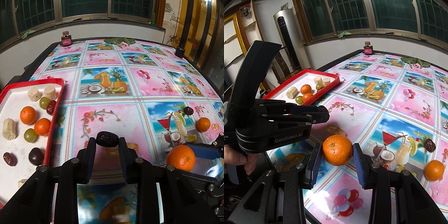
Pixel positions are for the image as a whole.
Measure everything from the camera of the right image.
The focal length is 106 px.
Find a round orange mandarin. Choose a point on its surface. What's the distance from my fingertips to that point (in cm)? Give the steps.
Where the fingertips would meet: pixel (337, 147), depth ≈ 12.9 cm
Round orange mandarin: pixel (337, 150), depth ≈ 10.7 cm
Ahead = object depth - fingertip depth = 10.7 - 12.9 = -2.2 cm
Right of the fingertips ≈ 0.0 cm
Down from the fingertips ≈ -0.3 cm
Straight-line distance = sqrt(ahead^2 + right^2 + down^2) = sqrt((-2.2)^2 + 0.0^2 + (-0.3)^2) = 2.2 cm
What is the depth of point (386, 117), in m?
0.213
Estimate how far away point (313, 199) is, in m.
0.130
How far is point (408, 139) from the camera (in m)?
0.166
